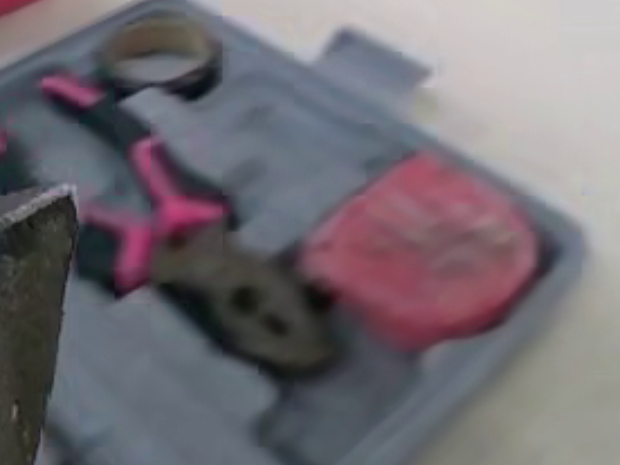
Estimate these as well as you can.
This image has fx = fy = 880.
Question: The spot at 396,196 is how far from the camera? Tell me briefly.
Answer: The distance from the camera to the spot at 396,196 is 260 mm.

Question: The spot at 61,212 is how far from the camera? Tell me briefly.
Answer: The distance from the camera to the spot at 61,212 is 94 mm.

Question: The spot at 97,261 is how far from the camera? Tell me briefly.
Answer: The distance from the camera to the spot at 97,261 is 245 mm.

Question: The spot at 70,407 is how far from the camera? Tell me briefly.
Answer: The distance from the camera to the spot at 70,407 is 213 mm.

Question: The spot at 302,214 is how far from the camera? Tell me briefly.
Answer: The distance from the camera to the spot at 302,214 is 267 mm.

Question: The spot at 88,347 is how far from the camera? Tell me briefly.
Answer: The distance from the camera to the spot at 88,347 is 224 mm.

